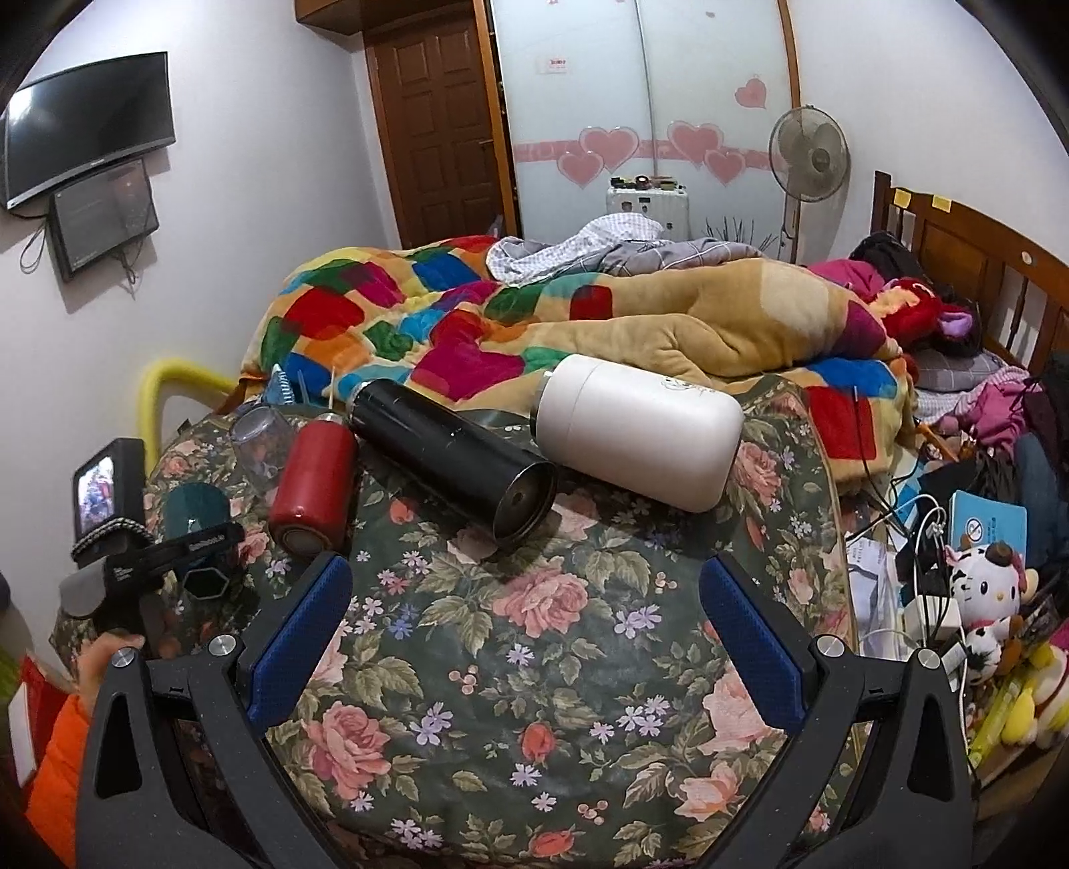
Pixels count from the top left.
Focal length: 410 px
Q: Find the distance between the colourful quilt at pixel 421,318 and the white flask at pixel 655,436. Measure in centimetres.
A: 69.4 cm
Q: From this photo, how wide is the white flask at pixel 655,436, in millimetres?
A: 77 mm
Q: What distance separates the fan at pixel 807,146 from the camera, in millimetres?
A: 958 mm
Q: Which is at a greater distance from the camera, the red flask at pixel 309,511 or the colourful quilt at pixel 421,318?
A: the colourful quilt
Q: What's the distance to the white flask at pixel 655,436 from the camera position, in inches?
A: 9.3 in
